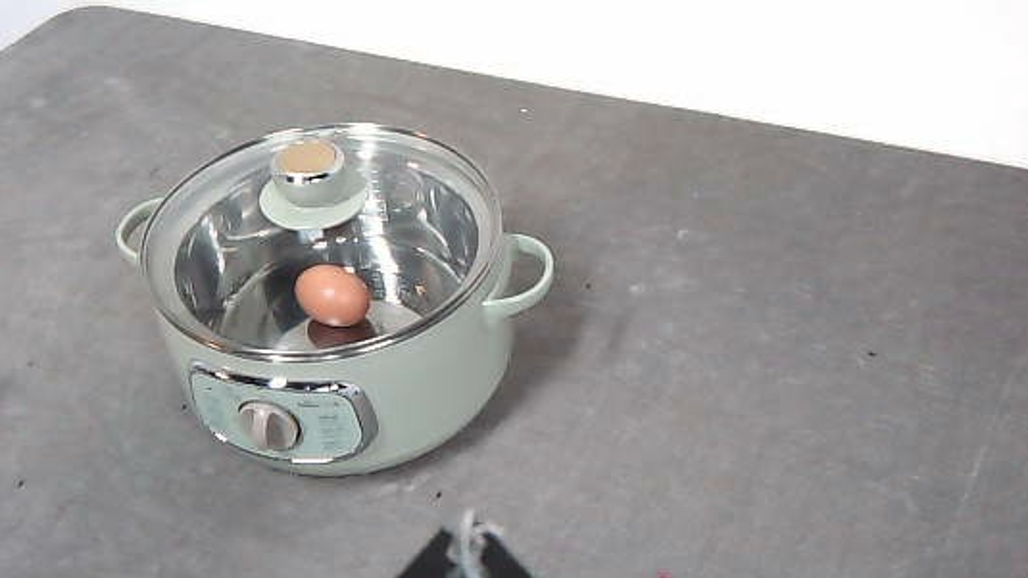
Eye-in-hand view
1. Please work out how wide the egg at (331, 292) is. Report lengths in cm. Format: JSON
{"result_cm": 5.2}
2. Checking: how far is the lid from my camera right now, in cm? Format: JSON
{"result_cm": 53.7}
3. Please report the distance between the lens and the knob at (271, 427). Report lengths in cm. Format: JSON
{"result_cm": 52.6}
